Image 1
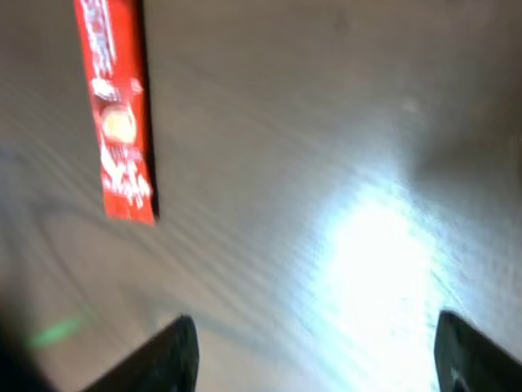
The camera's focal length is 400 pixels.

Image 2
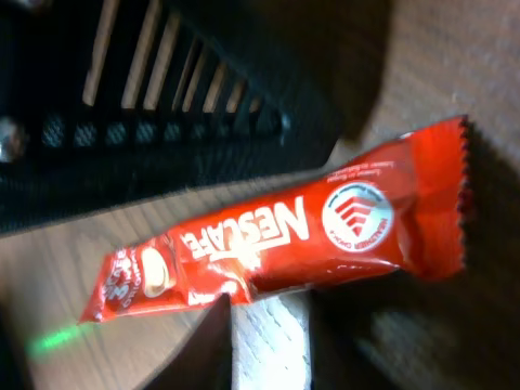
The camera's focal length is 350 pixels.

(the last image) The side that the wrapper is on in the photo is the right.
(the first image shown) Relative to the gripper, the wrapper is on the left.
